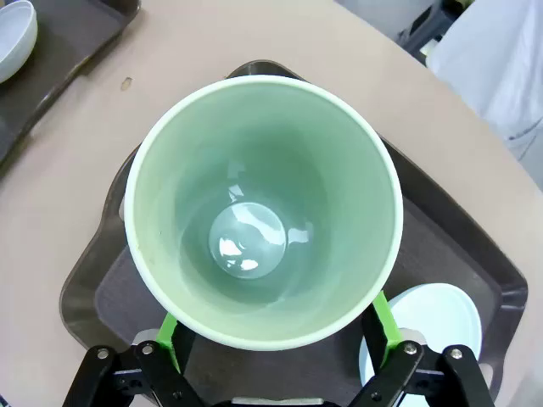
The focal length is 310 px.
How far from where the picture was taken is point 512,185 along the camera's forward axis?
0.252m

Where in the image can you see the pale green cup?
(263,212)

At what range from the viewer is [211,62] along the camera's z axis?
0.273 meters

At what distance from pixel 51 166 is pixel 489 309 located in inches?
17.89

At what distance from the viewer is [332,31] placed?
279 mm

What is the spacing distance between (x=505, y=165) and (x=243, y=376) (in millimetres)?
331

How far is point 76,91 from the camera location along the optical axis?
0.270 m

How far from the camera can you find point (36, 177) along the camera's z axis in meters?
0.253

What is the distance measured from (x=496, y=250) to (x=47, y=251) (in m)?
0.423

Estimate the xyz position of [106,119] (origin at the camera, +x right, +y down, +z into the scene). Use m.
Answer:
(-0.152, -0.090, 0.264)

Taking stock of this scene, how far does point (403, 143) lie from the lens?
0.258 metres

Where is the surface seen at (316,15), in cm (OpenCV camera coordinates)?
(5.7, -21.1, 28.3)

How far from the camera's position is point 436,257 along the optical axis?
24.1cm

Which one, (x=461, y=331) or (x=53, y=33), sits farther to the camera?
(x=53, y=33)

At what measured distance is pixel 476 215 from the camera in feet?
0.808

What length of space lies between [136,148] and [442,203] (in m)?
0.272
